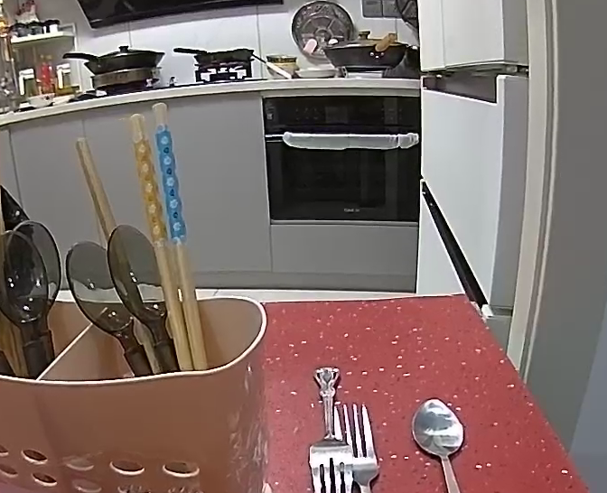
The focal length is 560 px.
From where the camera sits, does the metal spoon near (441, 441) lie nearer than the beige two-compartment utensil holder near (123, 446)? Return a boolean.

false

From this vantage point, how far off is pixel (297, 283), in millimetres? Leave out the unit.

2090

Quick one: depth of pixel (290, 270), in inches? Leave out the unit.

81.8

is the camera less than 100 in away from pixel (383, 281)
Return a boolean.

true

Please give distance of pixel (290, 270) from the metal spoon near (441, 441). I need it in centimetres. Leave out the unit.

174.0

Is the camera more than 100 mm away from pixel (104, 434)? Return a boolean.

true

